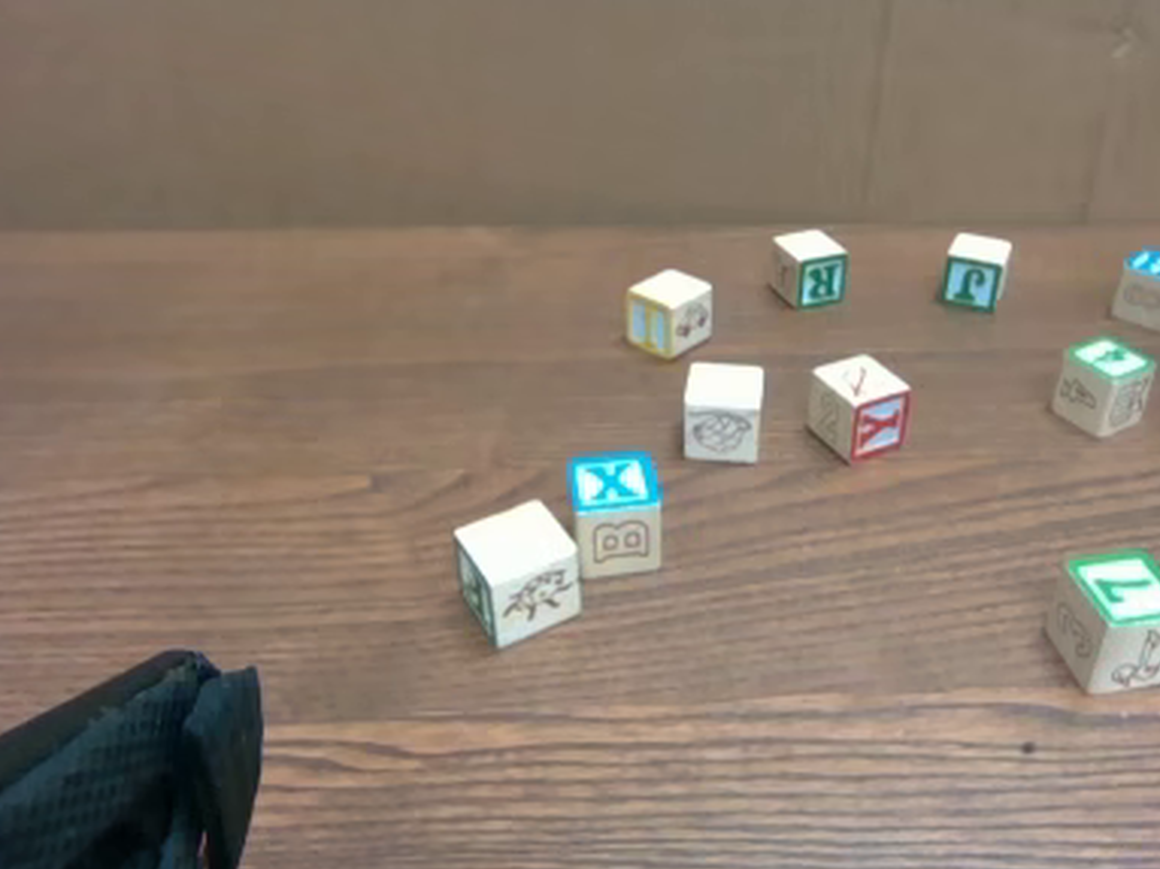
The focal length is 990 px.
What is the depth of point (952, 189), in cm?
62.5
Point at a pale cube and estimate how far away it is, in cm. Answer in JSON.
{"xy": [1106, 379], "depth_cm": 41.7}
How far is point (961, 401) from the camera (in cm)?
45.3
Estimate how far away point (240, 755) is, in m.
0.101
